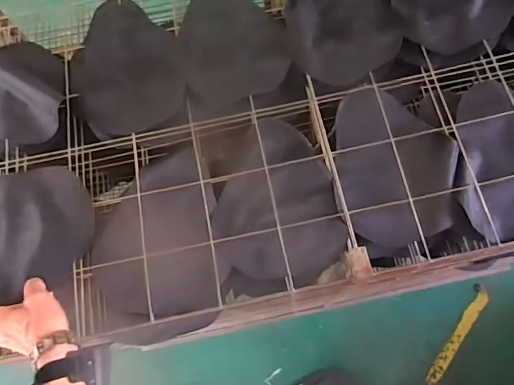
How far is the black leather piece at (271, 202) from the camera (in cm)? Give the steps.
Opposite edges: (273, 117), (273, 285)
Physical size ≈ 25.8 cm
Apparent size = 285 − 117 = 168 px
Focal length ≈ 410 px
Distance from the camera = focal length × physical size / apparent size = 410 × 25.8 / 168 = 63.0 cm
